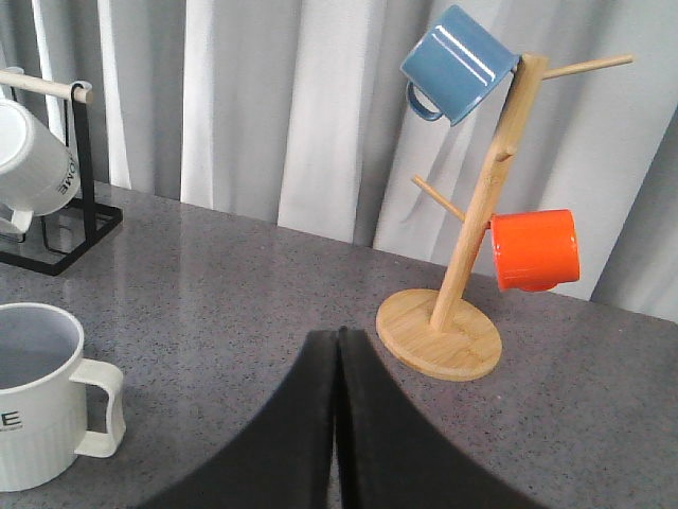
After spinning the image half a turn, is the white mug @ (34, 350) on the right-hand side?
A. yes
B. no
-> A
Suppose the cup and a cup placed at the exact middle of the image trade positions. Which way does the cup travel, right or left?
A. right
B. left
-> A
If y grows downward from the top of the photo, does the white mug have a bigger y than the cup?
A. yes
B. no
-> A
Which way would a fan aimed from the cup at the white mug push the air, left or right as seen by the camera?
A. right
B. left
-> B
If a gradient fades the image to black at its bottom edge, which of the cup or the white mug would be dimmed more?
A. the white mug
B. the cup
-> A
